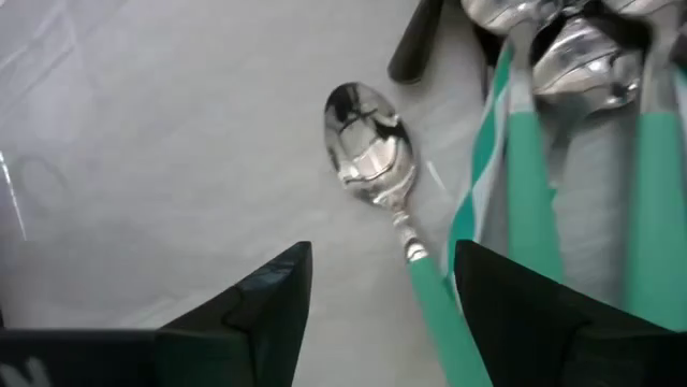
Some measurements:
- Turned upside down by a half turn, would the image show the thick teal-green handle @ column 462, row 354 in its left half?
A: no B: yes
- B: yes
- If you had to point to where the thick teal-green handle @ column 462, row 354 is, would you point right or left of centre?
A: right B: left
- A: right
